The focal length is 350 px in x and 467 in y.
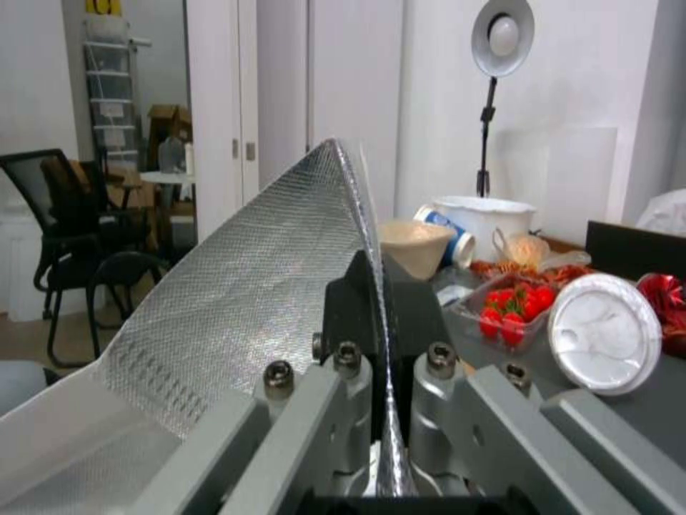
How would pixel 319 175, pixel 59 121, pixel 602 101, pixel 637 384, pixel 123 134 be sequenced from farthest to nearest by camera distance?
pixel 123 134
pixel 59 121
pixel 602 101
pixel 637 384
pixel 319 175

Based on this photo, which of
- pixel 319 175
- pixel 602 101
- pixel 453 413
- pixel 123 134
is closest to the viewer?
pixel 453 413

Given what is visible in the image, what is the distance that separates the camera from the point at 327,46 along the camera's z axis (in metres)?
1.355

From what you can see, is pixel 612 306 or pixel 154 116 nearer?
pixel 612 306

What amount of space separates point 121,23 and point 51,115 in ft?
2.834

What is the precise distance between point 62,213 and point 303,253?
78.29 inches

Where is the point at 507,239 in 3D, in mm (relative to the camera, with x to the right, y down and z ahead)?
(310, -26, 665)

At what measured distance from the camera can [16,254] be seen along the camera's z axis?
1990 mm

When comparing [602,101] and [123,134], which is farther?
[123,134]

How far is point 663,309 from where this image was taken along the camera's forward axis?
45.4 centimetres

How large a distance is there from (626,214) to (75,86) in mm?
3147

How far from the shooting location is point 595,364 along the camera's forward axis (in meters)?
0.326

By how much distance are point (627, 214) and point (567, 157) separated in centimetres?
16.0

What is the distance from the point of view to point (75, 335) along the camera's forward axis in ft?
6.054

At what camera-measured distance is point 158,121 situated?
335.3 cm

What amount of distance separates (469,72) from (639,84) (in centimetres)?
49.8

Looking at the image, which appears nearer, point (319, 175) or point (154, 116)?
point (319, 175)

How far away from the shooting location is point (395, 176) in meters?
1.539

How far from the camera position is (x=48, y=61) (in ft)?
7.387

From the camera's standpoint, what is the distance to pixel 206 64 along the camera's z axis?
43.94 inches

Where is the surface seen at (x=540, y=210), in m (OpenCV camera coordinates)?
(0.539, -0.099, 0.961)

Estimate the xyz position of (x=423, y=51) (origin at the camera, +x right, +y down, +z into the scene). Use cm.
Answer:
(30.1, -60.1, 134.5)

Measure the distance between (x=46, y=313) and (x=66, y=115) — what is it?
3.483 ft
